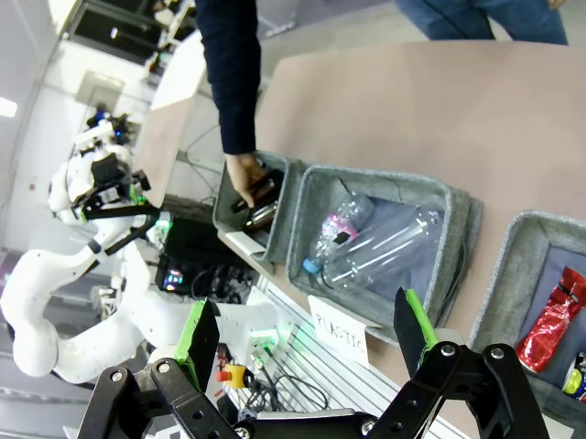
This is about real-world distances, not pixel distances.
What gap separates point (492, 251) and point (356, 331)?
22.4 cm

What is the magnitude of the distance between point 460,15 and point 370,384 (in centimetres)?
78.4

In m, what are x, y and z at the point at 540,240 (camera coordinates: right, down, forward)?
(0.299, 0.019, 0.333)

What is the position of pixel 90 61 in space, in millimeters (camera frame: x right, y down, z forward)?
(-3301, -2612, 4111)

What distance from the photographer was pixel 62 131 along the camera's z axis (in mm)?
4181

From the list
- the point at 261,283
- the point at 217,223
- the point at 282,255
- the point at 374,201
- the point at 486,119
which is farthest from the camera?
the point at 261,283

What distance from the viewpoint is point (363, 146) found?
2.040ft

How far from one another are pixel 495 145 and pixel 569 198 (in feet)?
0.455

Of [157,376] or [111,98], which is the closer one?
[157,376]

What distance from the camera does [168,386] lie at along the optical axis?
3.35 inches

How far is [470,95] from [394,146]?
0.543ft

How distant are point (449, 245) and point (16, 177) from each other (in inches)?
231.19

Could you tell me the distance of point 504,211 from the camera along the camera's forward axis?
39.7 centimetres

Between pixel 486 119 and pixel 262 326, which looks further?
pixel 262 326

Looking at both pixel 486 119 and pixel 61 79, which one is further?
pixel 61 79

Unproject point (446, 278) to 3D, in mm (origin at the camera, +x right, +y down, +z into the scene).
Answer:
(189, 67, 390)

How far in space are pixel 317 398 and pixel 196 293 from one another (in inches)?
73.03

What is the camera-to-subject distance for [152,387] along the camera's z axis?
0.293ft

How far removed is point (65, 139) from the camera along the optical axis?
167.06 inches

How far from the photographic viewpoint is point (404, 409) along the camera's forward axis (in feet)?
0.234

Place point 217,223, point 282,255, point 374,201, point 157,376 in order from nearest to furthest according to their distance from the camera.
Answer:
point 157,376 < point 374,201 < point 282,255 < point 217,223

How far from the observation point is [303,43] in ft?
7.821

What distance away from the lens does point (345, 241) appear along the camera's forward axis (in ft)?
1.727
